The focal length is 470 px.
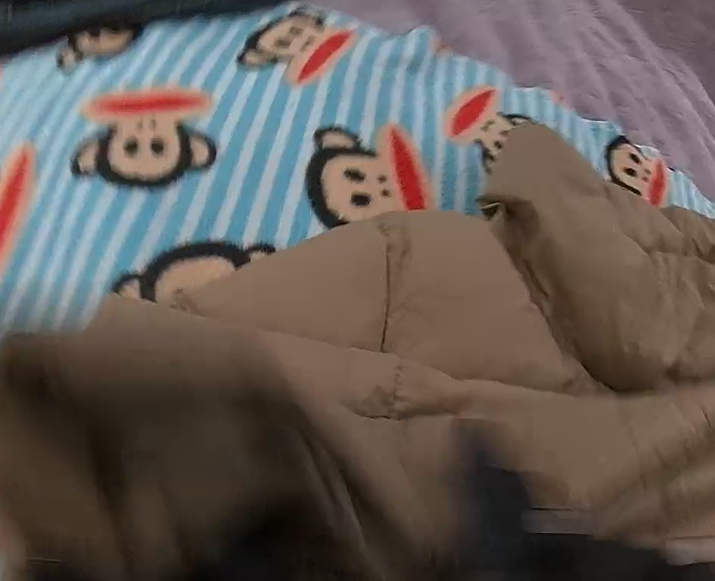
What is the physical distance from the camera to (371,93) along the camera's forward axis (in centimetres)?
26.9

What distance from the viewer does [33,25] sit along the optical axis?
218 mm

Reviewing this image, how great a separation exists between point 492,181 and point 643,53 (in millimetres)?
434

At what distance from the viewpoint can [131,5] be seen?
0.245 metres

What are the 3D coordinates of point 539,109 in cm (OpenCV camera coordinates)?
(13.8, -14.0, 31.9)

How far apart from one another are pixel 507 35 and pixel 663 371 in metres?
0.314

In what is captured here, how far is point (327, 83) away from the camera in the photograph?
0.871 ft

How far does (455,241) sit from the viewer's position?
191 mm

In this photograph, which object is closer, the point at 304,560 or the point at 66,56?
the point at 304,560

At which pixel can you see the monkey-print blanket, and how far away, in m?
(88,160), 0.205 m

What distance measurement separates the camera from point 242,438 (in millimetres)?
134

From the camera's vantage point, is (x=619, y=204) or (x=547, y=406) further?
(x=619, y=204)

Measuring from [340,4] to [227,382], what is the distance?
31.1cm

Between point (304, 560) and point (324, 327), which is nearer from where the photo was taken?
point (304, 560)

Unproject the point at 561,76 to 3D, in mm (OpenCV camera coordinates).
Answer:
(180, -194, 359)

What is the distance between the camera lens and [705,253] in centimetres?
25.3

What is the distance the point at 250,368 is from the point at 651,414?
17.9cm

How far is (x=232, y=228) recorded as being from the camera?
0.214 meters
